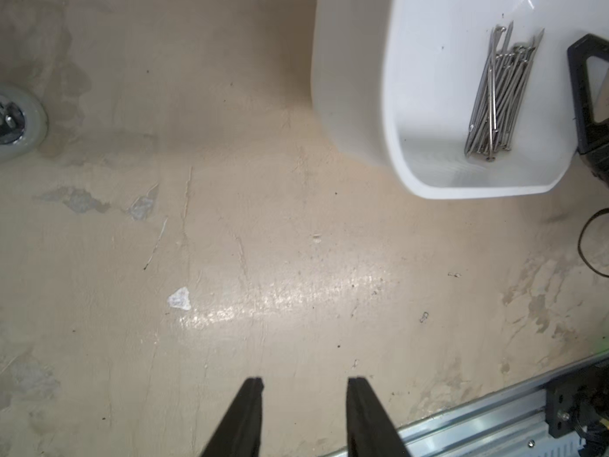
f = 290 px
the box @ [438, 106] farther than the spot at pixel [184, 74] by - 35 millimeters
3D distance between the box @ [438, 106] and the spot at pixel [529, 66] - 82 millimeters
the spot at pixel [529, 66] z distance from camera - 237 millimeters
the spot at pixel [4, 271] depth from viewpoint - 194 millimeters
